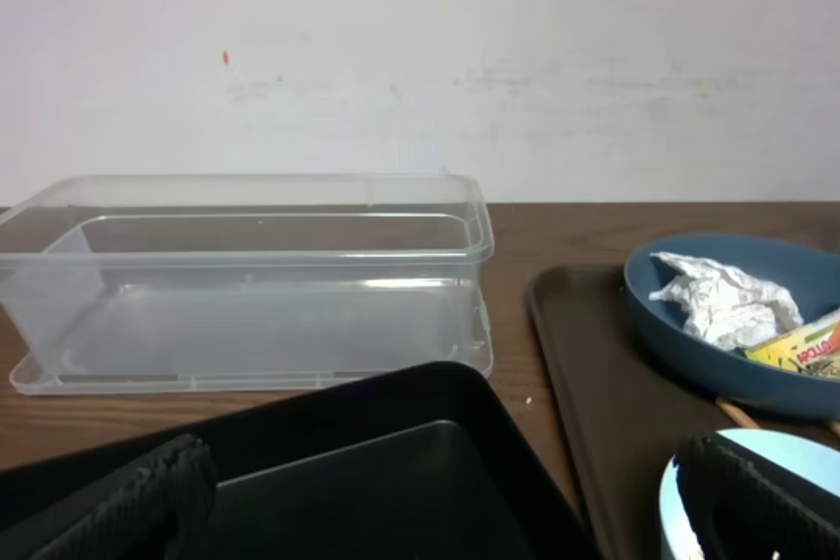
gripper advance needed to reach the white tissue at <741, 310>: 25 cm.
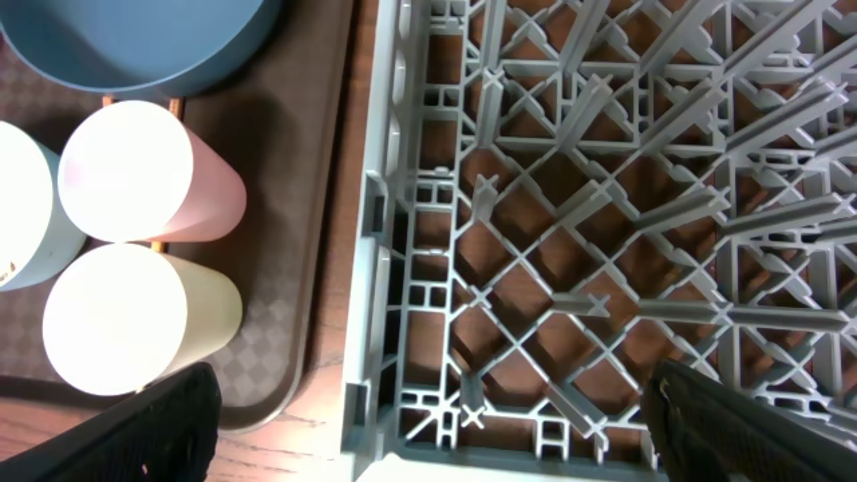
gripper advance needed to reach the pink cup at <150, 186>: 14 cm.
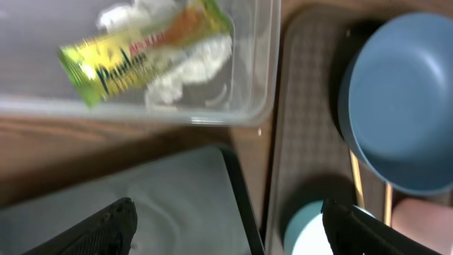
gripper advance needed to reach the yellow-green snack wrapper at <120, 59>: 11 cm.
